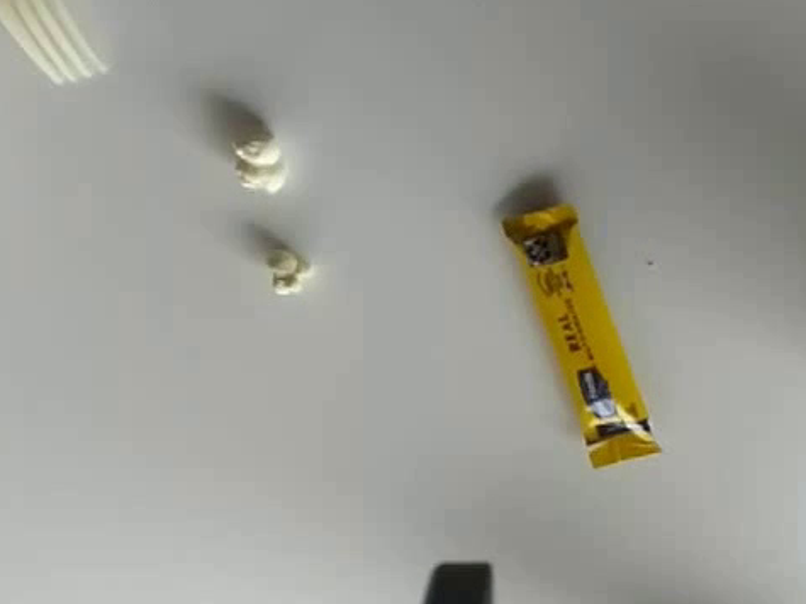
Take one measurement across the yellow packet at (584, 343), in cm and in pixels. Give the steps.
True size ≈ 10.3 cm
Edges: (536, 212), (626, 459)
Size in pixels = √((626 - 536)² + (459 - 212)²) = 263 px
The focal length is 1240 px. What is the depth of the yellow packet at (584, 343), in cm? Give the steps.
Depth = focal length · true size / size in pixels = 1240 · 10.3 / 263 = 48.6 cm
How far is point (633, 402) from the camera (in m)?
0.48
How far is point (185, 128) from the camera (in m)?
0.46
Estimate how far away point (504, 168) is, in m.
0.45
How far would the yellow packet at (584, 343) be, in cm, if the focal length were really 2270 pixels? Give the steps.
Depth = focal length · true size / size in pixels = 2270 · 10.3 / 263 = 88.9 cm
